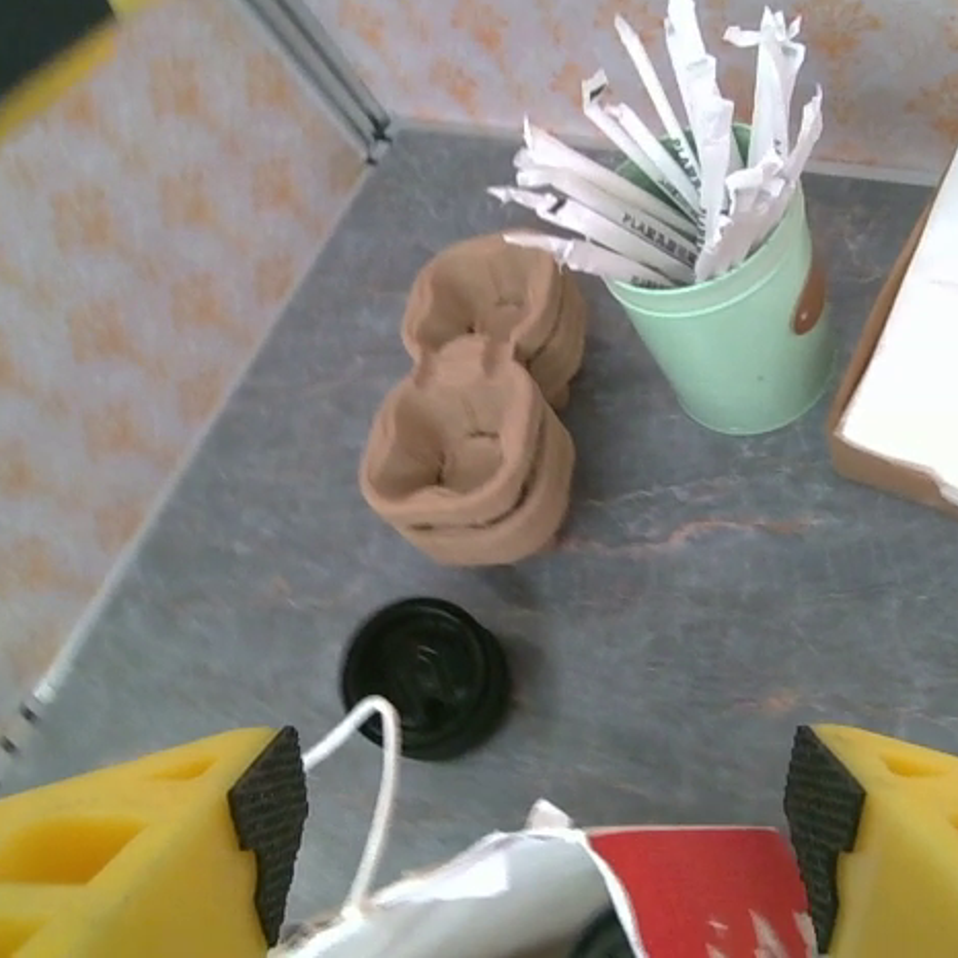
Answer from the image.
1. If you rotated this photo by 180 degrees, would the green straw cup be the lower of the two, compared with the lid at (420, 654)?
yes
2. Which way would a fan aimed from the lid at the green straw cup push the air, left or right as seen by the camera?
right
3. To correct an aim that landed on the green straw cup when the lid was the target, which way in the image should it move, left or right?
left
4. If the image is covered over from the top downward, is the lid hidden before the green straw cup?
no
